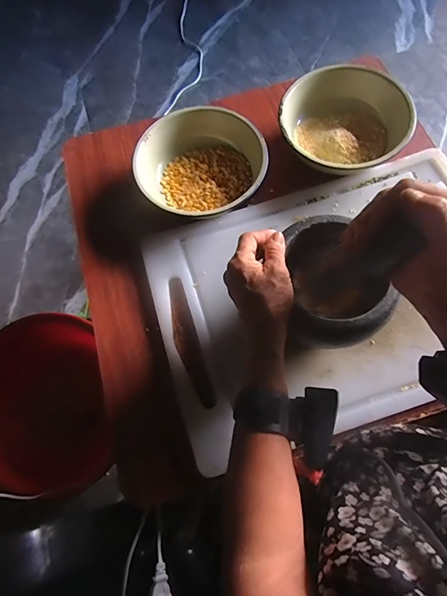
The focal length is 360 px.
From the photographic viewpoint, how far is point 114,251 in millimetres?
518

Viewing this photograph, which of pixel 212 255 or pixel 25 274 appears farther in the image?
pixel 25 274

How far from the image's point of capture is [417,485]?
30.4 cm

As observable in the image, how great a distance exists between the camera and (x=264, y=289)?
343 mm

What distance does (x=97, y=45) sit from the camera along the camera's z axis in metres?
1.334

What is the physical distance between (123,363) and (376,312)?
1.016ft

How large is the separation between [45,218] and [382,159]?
96.5cm

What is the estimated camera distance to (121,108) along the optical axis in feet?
3.992

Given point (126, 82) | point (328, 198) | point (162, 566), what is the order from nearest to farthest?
1. point (162, 566)
2. point (328, 198)
3. point (126, 82)

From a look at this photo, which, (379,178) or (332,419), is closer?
(332,419)

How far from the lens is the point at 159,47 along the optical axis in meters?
1.345

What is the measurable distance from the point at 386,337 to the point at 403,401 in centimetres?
7.9

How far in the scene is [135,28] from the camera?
1385 millimetres

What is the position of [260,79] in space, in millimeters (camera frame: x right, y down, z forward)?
(133, -781, 1273)

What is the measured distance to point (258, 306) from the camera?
0.340 metres

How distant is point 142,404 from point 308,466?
0.701 ft

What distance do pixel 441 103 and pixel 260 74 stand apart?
2.144 ft

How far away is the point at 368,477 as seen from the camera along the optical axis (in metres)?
0.324

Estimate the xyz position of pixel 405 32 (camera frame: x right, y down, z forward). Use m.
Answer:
(0.699, -1.019, 1.361)

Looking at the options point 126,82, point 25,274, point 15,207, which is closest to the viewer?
point 25,274

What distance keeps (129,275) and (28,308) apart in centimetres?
55.8

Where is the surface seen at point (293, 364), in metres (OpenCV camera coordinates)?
(0.085, 0.081, 0.433)

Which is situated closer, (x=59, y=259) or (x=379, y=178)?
(x=379, y=178)
